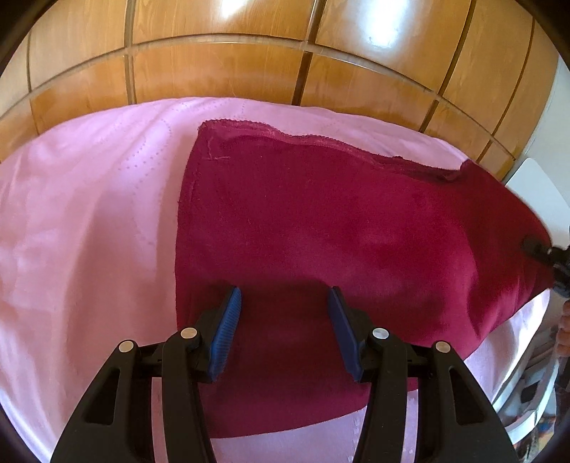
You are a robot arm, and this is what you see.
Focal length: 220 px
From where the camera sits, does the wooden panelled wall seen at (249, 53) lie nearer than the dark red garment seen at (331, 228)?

No.

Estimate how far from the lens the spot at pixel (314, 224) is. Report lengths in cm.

15.2 centimetres.

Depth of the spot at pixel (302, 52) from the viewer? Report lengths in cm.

33.7 centimetres.

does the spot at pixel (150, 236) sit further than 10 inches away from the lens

No.

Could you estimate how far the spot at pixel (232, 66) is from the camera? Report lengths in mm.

344 millimetres.

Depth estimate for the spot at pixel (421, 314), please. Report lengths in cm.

12.5 centimetres.

